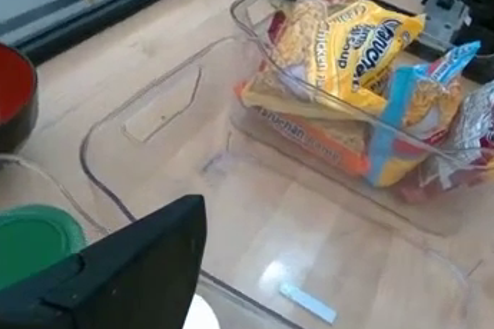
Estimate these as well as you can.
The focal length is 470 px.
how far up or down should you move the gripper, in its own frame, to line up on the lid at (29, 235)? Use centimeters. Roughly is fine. down by 5 cm
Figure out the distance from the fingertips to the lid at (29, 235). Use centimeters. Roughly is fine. 14 cm
